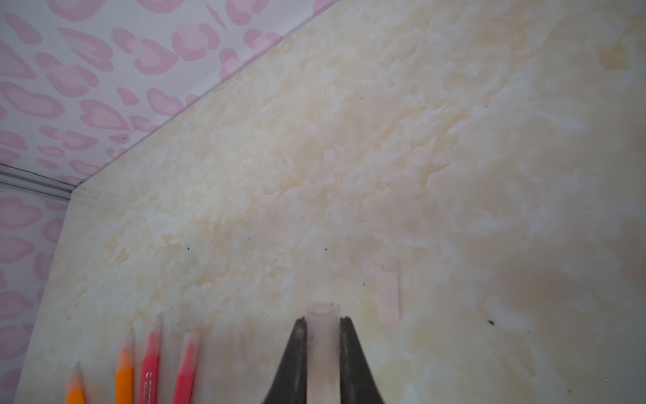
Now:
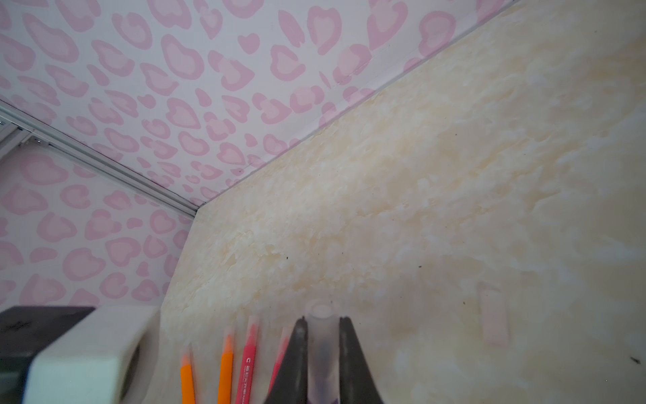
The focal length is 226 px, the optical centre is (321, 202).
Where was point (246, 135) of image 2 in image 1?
[119, 90]
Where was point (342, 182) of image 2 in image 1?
[246, 154]
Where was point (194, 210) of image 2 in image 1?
[68, 192]
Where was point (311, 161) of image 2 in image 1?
[211, 126]
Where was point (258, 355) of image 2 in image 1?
[161, 367]
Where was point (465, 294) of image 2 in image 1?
[365, 275]
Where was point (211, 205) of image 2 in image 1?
[91, 184]
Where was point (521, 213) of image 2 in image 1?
[416, 187]
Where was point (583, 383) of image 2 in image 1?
[454, 348]
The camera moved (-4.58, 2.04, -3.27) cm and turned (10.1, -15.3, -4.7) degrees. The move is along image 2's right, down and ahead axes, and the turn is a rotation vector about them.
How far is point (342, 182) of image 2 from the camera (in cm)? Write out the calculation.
Match in image 1: (246, 154)
Lens distortion: small
With the camera's turn undone = (246, 154) rotated by (-10.1, 15.3, 4.7) degrees = (312, 193)
Disparity in x = 312 − 342 = -30 px
Pixels from centre = 312 − 321 = -9 px
Depth = (focal length × move right − pixels from centre × move ahead) ÷ disparity = (226 × (-4.58) − (-9) × (-3.27)) ÷ (-30) = (-1035.08 − 29.43) ÷ (-30) = -1064.51 ÷ (-30) = 35.5 cm
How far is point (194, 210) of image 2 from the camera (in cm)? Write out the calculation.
Match in image 1: (68, 192)
Lens distortion: small
With the camera's turn undone = (68, 192) rotated by (-10.1, 15.3, 4.7) degrees = (174, 216)
Disparity in x = 174 − 194 = -20 px
Pixels from centre = 174 − 321 = -147 px
Depth = (focal length × move right − pixels from centre × move ahead) ÷ disparity = (226 × (-4.58) − (-147) × (-3.27)) ÷ (-20) = (-1035.08 − 480.69) ÷ (-20) = -1515.77 ÷ (-20) = 75.8 cm
